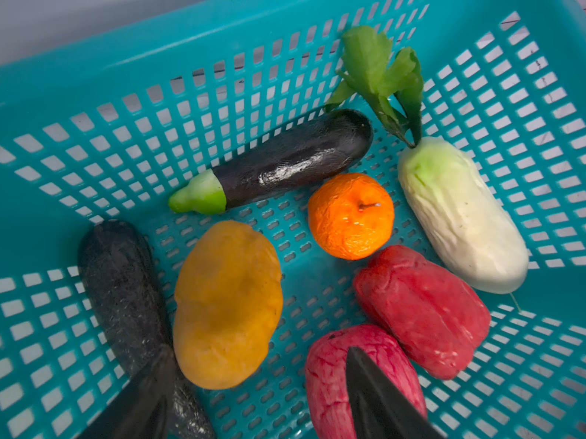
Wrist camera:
(1) If the robot picked up the eggplant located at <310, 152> and set it down at the teal basket located at <60, 143>, would the object move farther from the camera or closer to the camera?
(1) farther
(2) closer
Solution: 2
(2) Toward which side of the picture must the teal basket located at <60, 143> be pushed to come into line with the gripper?
(1) left
(2) right
Solution: 2
(3) Which way across the photo must the eggplant be dragged so that it reaches the teal basket located at <60, 143>? Pick right or left.
(1) left
(2) right
Solution: 1
